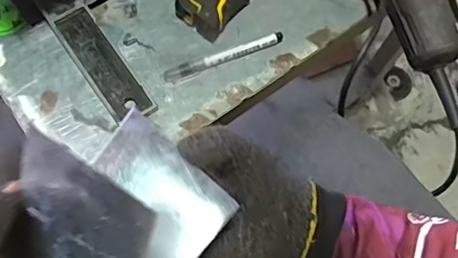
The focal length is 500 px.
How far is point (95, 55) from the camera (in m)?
0.527
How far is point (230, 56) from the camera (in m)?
0.540
